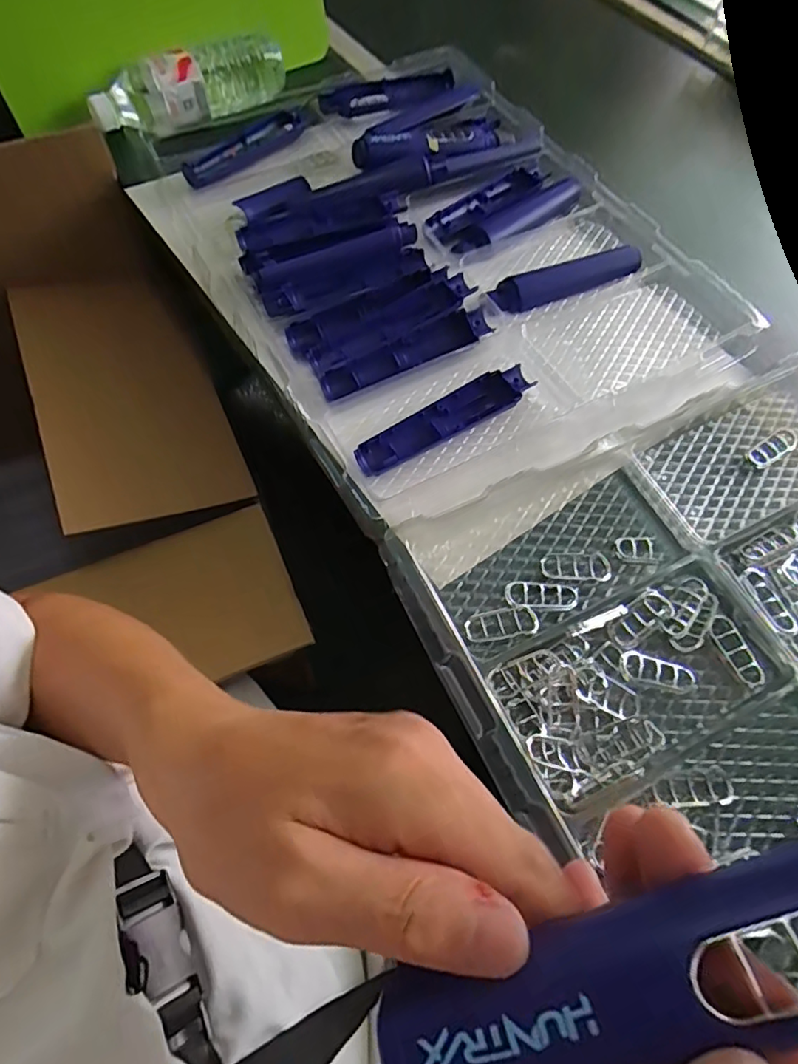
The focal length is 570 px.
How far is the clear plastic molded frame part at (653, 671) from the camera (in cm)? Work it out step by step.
Endpoints: (619, 661), (696, 685)
Physical size: about 5.7 cm
Size in the image = sqrt((696 - 619)^2 + (685 - 661)^2) = 81 px
Distance = focal length * physical size / size in the image = 570 * 5.7 / 81 = 40.1 cm
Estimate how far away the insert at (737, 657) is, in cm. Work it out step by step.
Endpoints: (714, 619), (762, 687)
Physical size: about 6.0 cm
Size in the image = sqrt((762 - 714)^2 + (687 - 619)^2) = 83 px
Distance = focal length * physical size / size in the image = 570 * 6.0 / 83 = 41.2 cm
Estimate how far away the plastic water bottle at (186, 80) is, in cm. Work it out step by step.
Endpoints: (92, 119), (283, 55)
Physical size: about 24.1 cm
Size in the image = sqrt((283 - 92)^2 + (119 - 55)^2) = 201 px
Distance = focal length * physical size / size in the image = 570 * 24.1 / 201 = 68.3 cm
